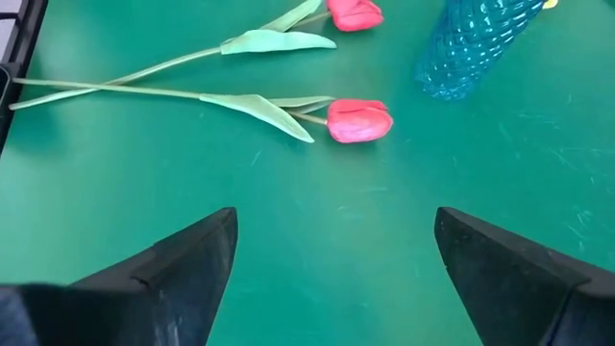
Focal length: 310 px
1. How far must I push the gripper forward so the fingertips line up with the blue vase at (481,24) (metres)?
0.129 m ahead.
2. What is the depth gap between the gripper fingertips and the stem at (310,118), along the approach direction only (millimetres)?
About 159 mm, forward only.
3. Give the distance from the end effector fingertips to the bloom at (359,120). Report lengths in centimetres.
I estimate 13.4 cm.
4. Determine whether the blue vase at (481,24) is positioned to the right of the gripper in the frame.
Yes.
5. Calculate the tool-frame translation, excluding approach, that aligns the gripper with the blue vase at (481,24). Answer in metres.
It's 0.106 m right and 0.075 m up.
